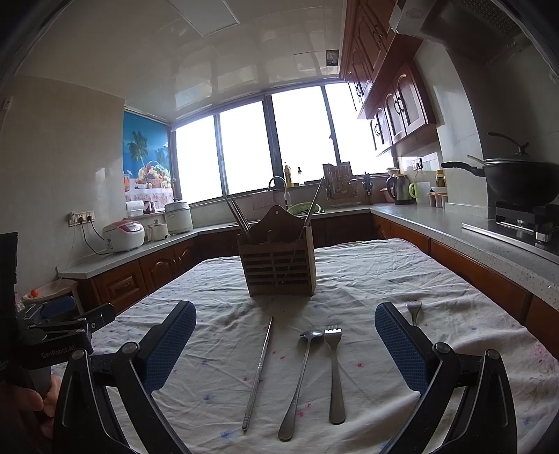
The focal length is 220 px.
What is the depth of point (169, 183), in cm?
238.4
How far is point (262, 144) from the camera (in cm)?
229.1
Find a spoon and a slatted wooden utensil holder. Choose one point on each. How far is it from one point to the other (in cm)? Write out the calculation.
Spoon: pixel (288, 424), depth: about 14.4 cm
Slatted wooden utensil holder: pixel (278, 265), depth: about 42.8 cm
Gap in the image plane: about 12.0 cm
Depth gap = 42.8 - 14.4 = 28.4 cm
Total distance = sqrt(gap in the image plane^2 + depth gap^2) = sqrt(12.0^2 + 28.4^2) = 30.8 cm
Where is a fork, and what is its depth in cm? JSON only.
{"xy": [332, 333], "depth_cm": 26.5}
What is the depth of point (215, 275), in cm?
64.6
